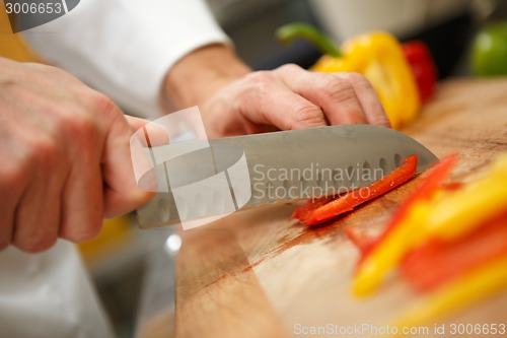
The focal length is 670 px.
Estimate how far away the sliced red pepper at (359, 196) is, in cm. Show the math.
Opposite edges: (293, 218), (417, 162)
True span ≈ 7.2 cm
Apparent span = √((417 − 293)² + (218 − 162)²) = 136 px
Depth = focal length × true span ÷ apparent span = 670 × 7.2 ÷ 136 = 35.5 cm
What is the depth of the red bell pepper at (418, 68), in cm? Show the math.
Opposite edges: (409, 41), (430, 98)
True span ≈ 6.4 cm
Apparent span = √((430 − 409)² + (98 − 41)²) = 61 px
Depth = focal length × true span ÷ apparent span = 670 × 6.4 ÷ 61 = 70.3 cm
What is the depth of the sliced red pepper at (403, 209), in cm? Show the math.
Opposite edges: (355, 245), (456, 153)
True span ≈ 5.9 cm
Apparent span = √((456 − 355)² + (245 − 153)²) = 137 px
Depth = focal length × true span ÷ apparent span = 670 × 5.9 ÷ 137 = 28.9 cm
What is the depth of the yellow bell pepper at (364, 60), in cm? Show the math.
Opposite edges: (288, 24), (416, 115)
True span ≈ 14.5 cm
Apparent span = √((416 − 288)² + (115 − 24)²) = 157 px
Depth = focal length × true span ÷ apparent span = 670 × 14.5 ÷ 157 = 61.9 cm
